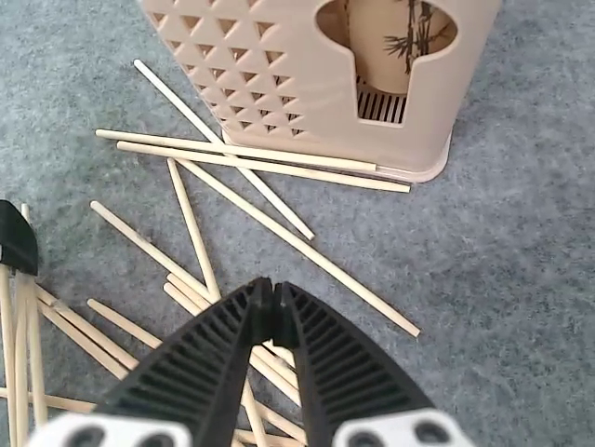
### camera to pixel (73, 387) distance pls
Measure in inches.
Approx. 9.5 in

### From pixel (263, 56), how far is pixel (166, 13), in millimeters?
Approx. 40 mm

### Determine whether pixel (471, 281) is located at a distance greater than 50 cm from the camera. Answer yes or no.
No

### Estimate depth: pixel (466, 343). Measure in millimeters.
Approx. 219 mm

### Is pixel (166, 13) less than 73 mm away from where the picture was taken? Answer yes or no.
No

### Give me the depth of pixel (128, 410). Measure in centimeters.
Approx. 8.0 cm

